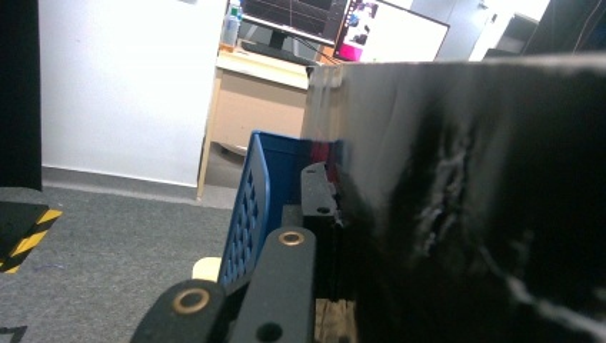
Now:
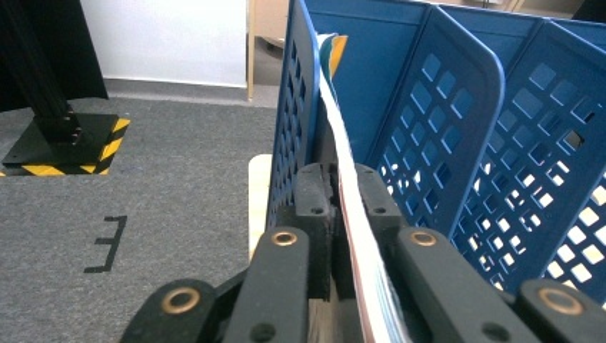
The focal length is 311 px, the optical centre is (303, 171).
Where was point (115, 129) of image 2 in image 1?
[41, 220]
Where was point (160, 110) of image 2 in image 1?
[100, 203]
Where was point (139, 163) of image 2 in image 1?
[61, 261]
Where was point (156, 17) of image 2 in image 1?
[116, 116]
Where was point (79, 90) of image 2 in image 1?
[8, 179]
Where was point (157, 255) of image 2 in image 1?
out of view
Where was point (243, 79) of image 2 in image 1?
[194, 179]
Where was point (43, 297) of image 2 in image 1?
out of view
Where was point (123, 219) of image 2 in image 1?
[21, 330]
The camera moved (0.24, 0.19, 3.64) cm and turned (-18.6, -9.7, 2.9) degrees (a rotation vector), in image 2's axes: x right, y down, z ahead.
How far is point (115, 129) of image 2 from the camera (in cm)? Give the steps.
Same point in image 1: (41, 220)
Lens distortion: small
With the camera's turn undone = (41, 220) rotated by (18.6, 9.7, -2.9) degrees = (121, 129)
Shift in x = 121 - 115 = 6 px, too small to triangulate
Depth by eye: about 128.8 cm
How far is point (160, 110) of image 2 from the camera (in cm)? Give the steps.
Same point in image 1: (100, 203)
Lens distortion: small
With the camera's turn undone = (100, 203) rotated by (18.6, 9.7, -2.9) degrees = (165, 111)
Shift in x = 165 - 160 = 5 px, too small to triangulate
Depth by eye: about 140.8 cm
